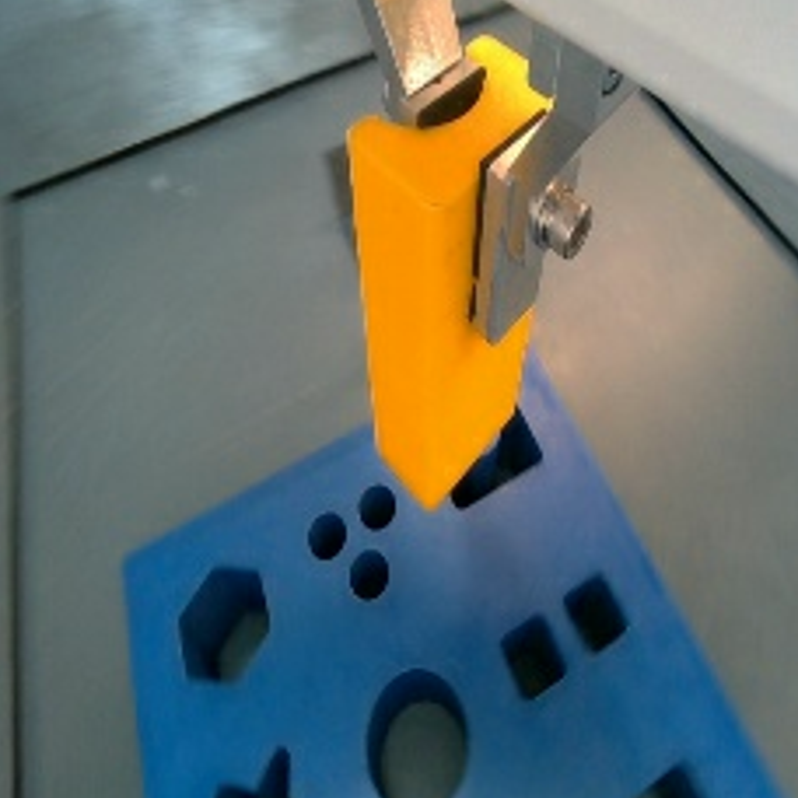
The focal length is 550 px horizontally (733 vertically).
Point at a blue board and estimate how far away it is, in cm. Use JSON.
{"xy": [278, 635], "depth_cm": 24.7}
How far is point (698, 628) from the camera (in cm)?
29.0
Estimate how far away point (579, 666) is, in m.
0.24
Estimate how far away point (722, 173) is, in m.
0.45
